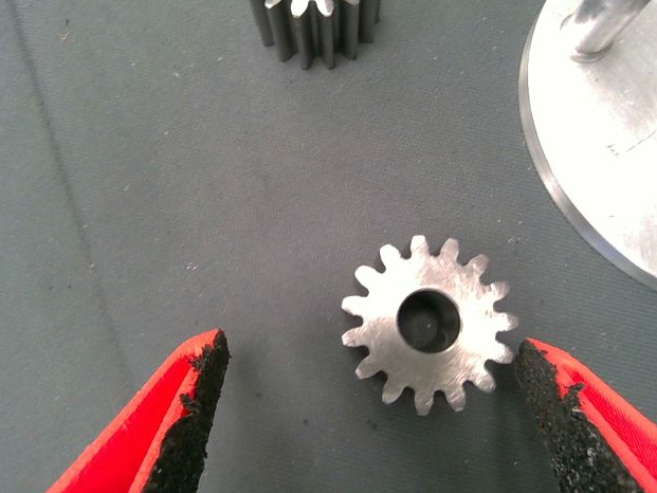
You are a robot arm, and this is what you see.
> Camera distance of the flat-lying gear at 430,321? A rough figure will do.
Approximately 0.12 metres.
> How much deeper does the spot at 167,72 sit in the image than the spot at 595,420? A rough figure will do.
That's about 0.07 metres.
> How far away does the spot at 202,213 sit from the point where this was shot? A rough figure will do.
Depth: 0.13 metres.
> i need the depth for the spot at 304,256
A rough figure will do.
0.13 metres.
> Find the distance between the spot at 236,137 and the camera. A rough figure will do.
I'd say 0.14 metres.
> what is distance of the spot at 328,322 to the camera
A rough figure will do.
It's about 0.12 metres away.
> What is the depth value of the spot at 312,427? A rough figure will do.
0.12 metres from the camera.
